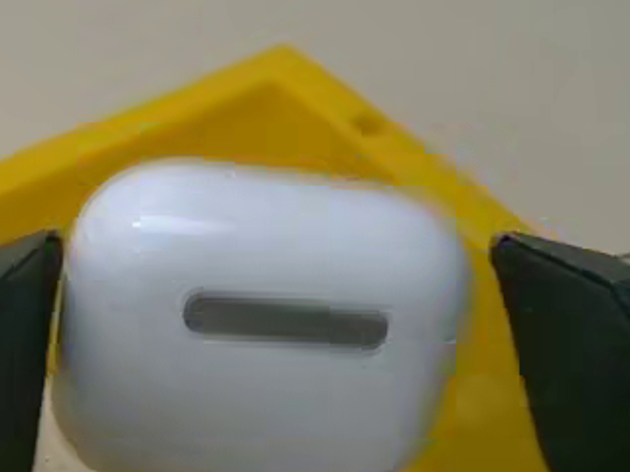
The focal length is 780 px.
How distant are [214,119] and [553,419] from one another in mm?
104

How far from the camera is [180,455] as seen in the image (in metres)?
0.09

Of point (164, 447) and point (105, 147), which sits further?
point (105, 147)

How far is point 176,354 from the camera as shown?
89mm

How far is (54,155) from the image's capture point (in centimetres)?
15.3

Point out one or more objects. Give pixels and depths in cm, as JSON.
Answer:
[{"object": "white case", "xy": [253, 326], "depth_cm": 9.1}]

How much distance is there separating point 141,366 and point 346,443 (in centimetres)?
2.7

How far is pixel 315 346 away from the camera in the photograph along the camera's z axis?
92 millimetres

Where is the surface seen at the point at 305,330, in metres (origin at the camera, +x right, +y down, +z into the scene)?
(-0.001, 0.011, 0.092)

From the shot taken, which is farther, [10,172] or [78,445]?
[10,172]

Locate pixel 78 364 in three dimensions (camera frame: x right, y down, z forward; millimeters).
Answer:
(-28, 15, 90)

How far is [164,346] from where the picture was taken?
0.289 feet

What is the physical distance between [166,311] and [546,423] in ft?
0.15

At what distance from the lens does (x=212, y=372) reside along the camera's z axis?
0.295ft

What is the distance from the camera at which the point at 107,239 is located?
0.09 meters

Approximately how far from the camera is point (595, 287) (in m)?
0.08
